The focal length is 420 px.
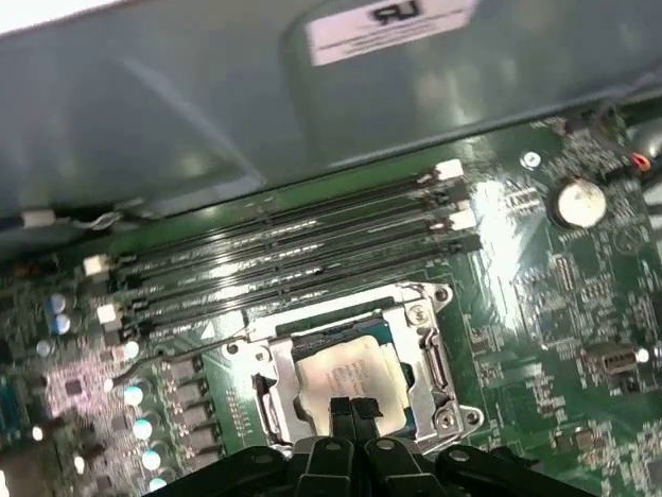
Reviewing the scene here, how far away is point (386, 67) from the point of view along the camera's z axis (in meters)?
0.09

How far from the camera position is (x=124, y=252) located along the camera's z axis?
7.12 inches

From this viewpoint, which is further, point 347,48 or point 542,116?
point 542,116

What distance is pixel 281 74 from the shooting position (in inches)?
3.29

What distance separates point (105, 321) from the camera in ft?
0.55

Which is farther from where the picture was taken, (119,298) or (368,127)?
(119,298)

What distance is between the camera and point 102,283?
0.17 m

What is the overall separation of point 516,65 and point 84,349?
0.659ft

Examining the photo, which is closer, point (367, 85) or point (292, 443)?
point (367, 85)

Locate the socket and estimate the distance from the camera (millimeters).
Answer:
(273, 394), 175 millimeters

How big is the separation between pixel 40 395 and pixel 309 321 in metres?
0.13

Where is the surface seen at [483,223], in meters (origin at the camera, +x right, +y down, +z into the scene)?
(0.067, -0.011, 0.185)

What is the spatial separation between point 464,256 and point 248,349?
10.2 centimetres

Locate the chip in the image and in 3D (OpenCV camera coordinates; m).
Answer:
[348, 373], at (0.007, 0.052, 0.177)

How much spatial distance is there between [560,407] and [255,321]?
0.459 ft

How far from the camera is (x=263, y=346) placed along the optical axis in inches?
7.11

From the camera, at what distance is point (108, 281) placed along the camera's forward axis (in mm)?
170

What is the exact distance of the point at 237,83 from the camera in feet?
0.27

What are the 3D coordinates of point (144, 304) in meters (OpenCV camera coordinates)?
(-0.081, 0.024, 0.181)
